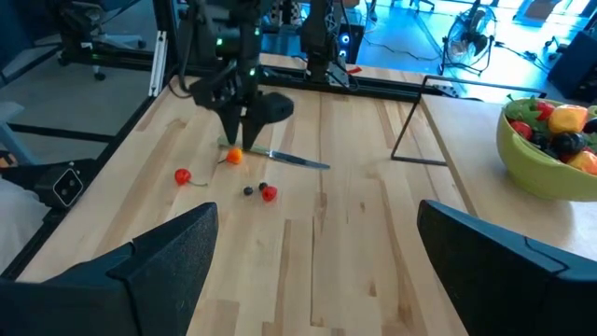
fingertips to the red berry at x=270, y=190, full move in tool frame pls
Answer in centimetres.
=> 5.3 to the left, 15.2 down, 35.2 forward
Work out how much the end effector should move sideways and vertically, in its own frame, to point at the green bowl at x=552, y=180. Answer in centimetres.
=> 24.5 to the right, 6.2 down
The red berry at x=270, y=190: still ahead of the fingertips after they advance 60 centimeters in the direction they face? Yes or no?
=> no
